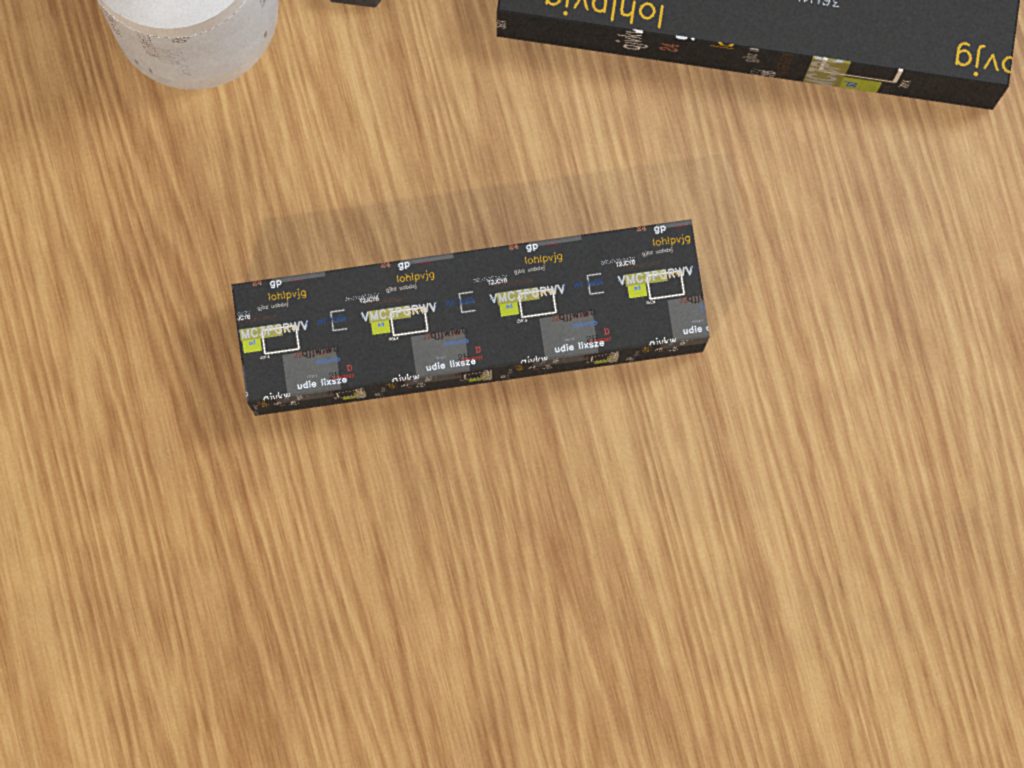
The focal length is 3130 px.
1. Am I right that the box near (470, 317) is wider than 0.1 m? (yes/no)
no
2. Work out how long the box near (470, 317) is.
0.18 m
